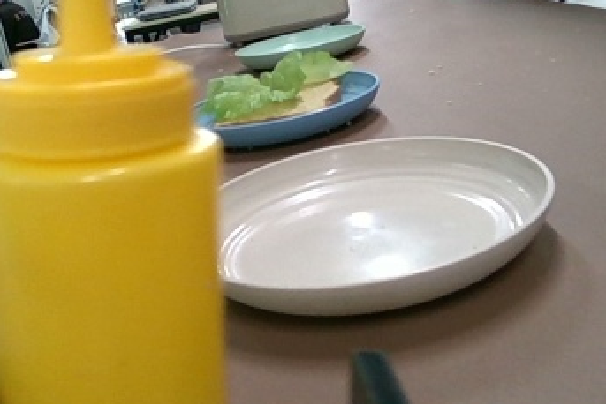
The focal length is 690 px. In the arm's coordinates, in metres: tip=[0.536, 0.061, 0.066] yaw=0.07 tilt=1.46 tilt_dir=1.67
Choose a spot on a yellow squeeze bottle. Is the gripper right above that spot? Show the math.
Yellow squeeze bottle: at (92, 173)
Spot straight below the gripper: below the image
Offset right in the image ≈ 0.006 m
Offset up in the image ≈ -0.049 m (as if seen from straight overhead; perspective puts the point's pixel above the landing spot)
Image right, in the arm's axes = (cos(yaw), sin(yaw)) = (cos(0.07), sin(0.07)) = (0.998, 0.070)
Image up, in the arm's axes = (-sin(yaw), cos(yaw)) = (-0.070, 0.998)
Move = offset right · image right + offset up · image up = 0.006 · (0.998, 0.070) + (-0.049) · (-0.070, 0.998) = (0.009, -0.048) m
Goal = tip + move = (0.536, 0.061) + (0.009, -0.048) = (0.545, 0.013) m
Length of the move = √(0.009² + (-0.048)²) = 0.049 m
Lined up (within 0.02 m)? 0.049 ≥ 0.02, so no
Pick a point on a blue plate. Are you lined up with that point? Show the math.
Blue plate: at (242, 133)
Spot straight below the gripper: below the image
Offset right in the image ≈ 0.016 m
Offset up in the image ≈ 0.423 m
Image right, in the arm's axes = (cos(yaw), sin(yaw)) = (cos(0.07), sin(0.07)) = (0.998, 0.070)
Image up, in the arm's axes = (-sin(yaw), cos(yaw)) = (-0.070, 0.998)
Move = offset right · image right + offset up · image up = 0.016 · (0.998, 0.070) + 0.423 · (-0.070, 0.998) = (-0.014, 0.423) m
Goal = tip + move = (0.536, 0.061) + (-0.014, 0.423) = (0.522, 0.484) m
Length of the move = √((-0.014)² + 0.423²) = 0.423 m
Lined up (within 0.02 m)? 0.423 ≥ 0.02, so no
